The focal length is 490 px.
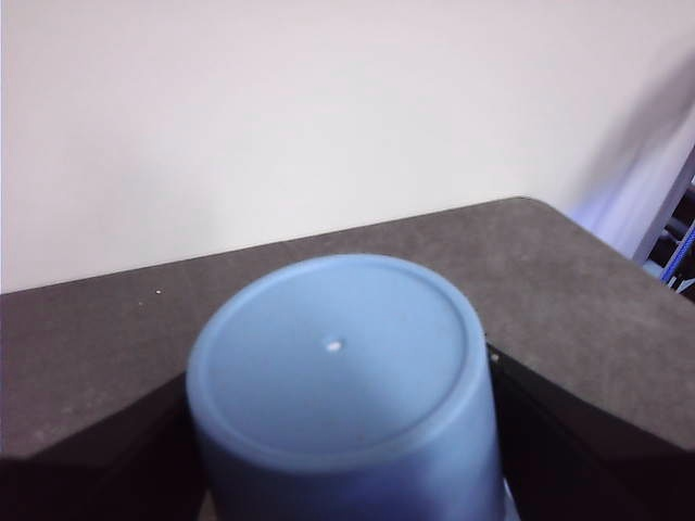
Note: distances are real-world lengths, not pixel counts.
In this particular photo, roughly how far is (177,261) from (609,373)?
611 millimetres

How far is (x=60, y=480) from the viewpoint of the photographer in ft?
0.21

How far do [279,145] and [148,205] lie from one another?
187mm

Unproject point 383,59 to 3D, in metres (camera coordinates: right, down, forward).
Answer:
(0.038, -0.273, 0.667)

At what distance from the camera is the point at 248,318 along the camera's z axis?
0.10 metres

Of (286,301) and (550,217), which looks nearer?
(286,301)

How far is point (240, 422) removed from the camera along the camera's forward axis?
0.08 m

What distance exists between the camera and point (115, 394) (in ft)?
1.76

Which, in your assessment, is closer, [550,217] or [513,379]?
[513,379]

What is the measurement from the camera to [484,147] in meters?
0.85

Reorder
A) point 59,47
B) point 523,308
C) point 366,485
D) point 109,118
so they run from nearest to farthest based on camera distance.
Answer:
point 366,485 < point 59,47 < point 109,118 < point 523,308

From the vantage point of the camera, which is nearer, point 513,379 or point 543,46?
point 513,379

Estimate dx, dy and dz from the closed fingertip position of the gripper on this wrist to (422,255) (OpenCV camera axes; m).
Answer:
(0.110, -0.036, 0.671)

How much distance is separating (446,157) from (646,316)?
39.3 centimetres

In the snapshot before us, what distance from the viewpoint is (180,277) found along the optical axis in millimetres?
697

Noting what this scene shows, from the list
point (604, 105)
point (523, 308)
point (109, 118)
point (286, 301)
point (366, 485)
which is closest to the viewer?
point (366, 485)

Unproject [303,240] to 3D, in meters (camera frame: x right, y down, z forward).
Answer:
(-0.084, -0.034, 0.796)

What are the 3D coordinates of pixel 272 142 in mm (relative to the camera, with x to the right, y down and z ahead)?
(-112, -159, 663)

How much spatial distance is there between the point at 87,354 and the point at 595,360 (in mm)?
638

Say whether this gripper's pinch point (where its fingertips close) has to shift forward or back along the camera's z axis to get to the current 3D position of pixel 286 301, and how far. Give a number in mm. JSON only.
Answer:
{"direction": "back", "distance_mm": 30}

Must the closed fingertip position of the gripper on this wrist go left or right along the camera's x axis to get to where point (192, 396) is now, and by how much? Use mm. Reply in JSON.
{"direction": "left", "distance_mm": 29}

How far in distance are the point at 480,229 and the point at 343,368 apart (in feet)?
2.72

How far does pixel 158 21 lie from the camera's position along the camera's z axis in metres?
0.52

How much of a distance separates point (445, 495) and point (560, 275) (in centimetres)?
78.7

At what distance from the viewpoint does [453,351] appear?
89 mm

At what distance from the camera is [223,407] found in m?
0.09

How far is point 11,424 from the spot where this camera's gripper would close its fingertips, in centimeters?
52.0
